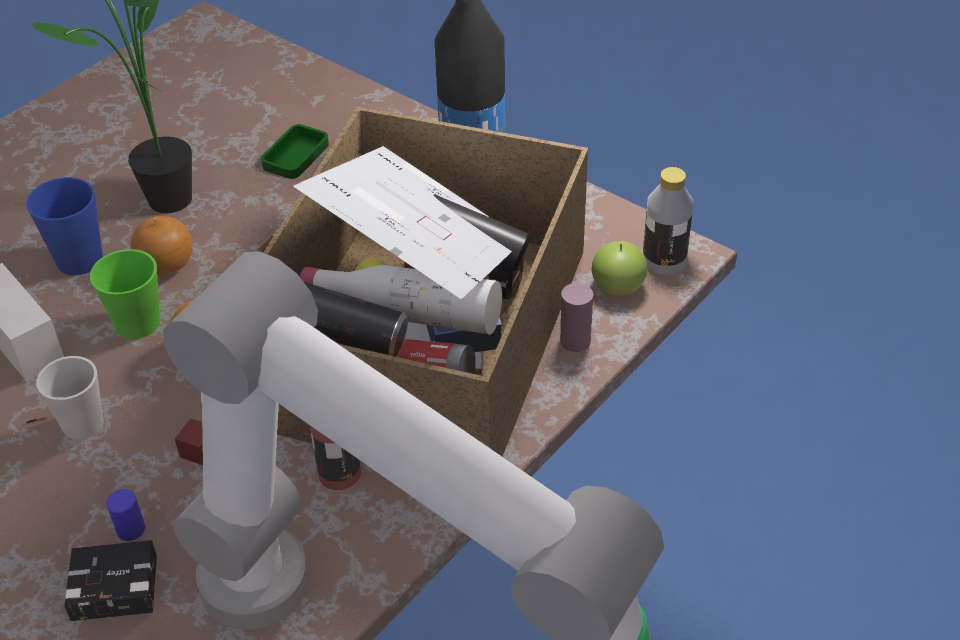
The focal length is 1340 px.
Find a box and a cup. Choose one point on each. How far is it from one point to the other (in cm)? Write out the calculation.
Box: pixel (111, 580), depth ≈ 135.5 cm
Cup: pixel (133, 305), depth ≈ 159.1 cm
Difference across the image ≈ 28.4 cm
Depth difference = 159.1 − 135.5 = 23.6 cm
Total distance = √(difference across the image² + depth difference²) = √(28.4² + 23.6²) = 36.9 cm
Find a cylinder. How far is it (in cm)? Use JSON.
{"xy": [576, 317], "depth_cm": 156.8}
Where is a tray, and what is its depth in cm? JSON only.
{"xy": [295, 151], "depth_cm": 189.4}
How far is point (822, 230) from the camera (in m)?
3.109
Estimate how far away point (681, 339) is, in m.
2.868
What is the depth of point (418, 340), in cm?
148.5
